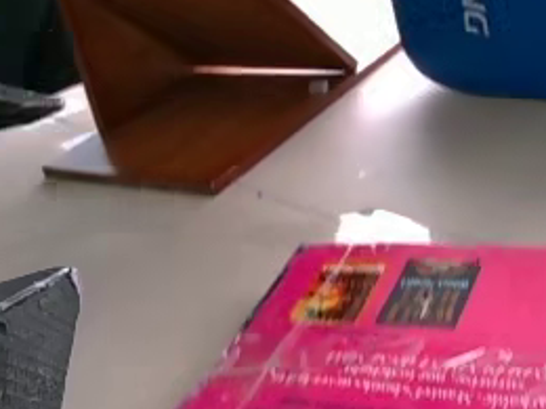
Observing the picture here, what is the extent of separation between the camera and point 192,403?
256 millimetres

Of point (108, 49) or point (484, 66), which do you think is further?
point (108, 49)

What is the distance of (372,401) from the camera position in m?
0.235

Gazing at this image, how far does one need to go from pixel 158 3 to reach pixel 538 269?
305 millimetres

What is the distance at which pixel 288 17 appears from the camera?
0.466 metres

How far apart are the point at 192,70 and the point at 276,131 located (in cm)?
14.5

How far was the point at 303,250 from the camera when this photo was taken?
0.318 meters

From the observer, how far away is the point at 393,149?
426mm

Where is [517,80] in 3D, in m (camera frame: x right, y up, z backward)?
(0.128, 0.065, -0.428)

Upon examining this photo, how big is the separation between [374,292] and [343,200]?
0.372 ft

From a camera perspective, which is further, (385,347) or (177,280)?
(177,280)

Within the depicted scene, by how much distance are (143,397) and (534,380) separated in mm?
138

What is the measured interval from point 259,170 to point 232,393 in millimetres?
205

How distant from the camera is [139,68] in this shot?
556 millimetres

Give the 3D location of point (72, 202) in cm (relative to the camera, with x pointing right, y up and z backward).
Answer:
(-11.1, 0.1, -46.6)

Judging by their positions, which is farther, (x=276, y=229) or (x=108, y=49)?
(x=108, y=49)

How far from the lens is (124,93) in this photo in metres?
0.553

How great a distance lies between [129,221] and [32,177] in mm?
120

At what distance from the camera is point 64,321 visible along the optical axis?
0.099 m

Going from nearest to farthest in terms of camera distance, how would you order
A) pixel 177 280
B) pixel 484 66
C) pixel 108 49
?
pixel 177 280 → pixel 484 66 → pixel 108 49

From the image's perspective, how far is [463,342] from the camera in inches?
9.77

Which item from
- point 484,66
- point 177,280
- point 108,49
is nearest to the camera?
point 177,280

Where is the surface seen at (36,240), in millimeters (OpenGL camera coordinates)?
(-122, -19, -433)
